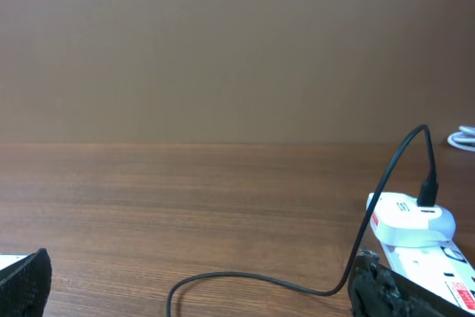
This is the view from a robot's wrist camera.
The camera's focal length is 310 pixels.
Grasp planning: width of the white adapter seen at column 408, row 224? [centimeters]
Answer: It measures about 4.2 centimeters.
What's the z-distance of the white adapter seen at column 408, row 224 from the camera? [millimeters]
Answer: The camera is 300 millimeters from the white adapter seen at column 408, row 224.
